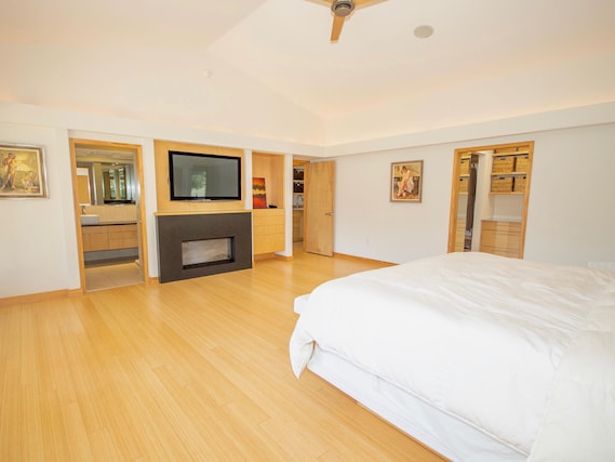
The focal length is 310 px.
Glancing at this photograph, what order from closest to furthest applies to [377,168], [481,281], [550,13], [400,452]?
[400,452] < [481,281] < [550,13] < [377,168]

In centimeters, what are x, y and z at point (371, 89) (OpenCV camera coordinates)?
(102, -228, 497)

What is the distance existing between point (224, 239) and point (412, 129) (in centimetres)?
369

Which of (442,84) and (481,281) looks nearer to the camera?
(481,281)

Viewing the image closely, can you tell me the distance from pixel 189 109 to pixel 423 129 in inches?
146

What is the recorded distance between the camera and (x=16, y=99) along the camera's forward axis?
3.27m

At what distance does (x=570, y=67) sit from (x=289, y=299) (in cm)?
433

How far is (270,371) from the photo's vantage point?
7.26 feet

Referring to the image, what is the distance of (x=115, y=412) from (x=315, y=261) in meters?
4.55

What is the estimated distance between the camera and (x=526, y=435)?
3.62ft

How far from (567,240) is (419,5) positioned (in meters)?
3.26

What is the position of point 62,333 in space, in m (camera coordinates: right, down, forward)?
(-2.26, 0.95, 2.70)

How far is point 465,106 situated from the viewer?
4597 mm

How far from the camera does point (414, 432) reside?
62.8 inches

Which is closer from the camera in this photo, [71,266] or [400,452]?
[400,452]

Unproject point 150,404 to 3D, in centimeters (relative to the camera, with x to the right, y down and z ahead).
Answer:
(-96, 106, 183)

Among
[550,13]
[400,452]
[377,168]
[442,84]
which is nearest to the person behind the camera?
[400,452]

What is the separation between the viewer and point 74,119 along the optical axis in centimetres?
348

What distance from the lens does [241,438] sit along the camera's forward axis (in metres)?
1.59

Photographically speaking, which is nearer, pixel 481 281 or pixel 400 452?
pixel 400 452

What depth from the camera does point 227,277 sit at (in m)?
4.75

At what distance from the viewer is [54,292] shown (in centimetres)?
362

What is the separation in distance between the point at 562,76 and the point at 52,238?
6.47 meters
